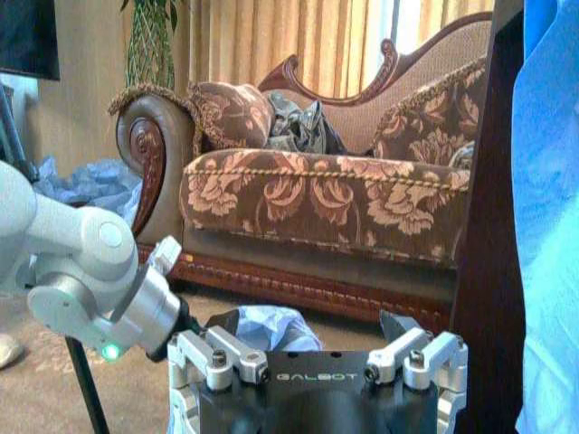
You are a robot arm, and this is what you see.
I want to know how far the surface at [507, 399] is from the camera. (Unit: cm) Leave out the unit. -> 57.6
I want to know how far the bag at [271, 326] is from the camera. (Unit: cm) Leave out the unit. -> 52.3
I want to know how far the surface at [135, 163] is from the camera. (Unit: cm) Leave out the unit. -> 113.2
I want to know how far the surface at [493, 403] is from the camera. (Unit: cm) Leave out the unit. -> 58.5
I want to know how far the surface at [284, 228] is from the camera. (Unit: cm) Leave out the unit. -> 94.3
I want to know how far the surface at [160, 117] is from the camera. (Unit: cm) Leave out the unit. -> 109.6
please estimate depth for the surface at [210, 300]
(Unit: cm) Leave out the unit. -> 118.8
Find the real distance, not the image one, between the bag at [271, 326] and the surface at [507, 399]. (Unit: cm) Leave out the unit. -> 47.9
